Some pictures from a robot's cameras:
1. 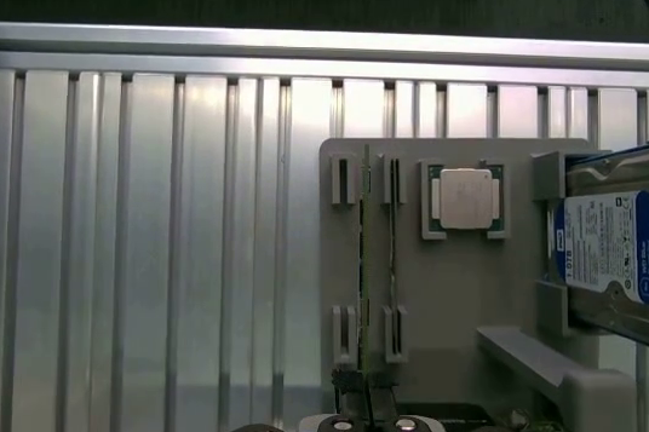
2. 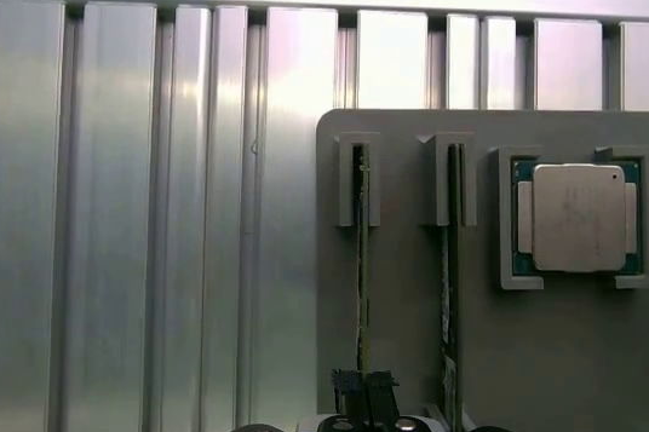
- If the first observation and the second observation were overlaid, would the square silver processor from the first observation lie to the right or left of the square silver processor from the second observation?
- Left.
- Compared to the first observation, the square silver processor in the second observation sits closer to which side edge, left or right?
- Right.
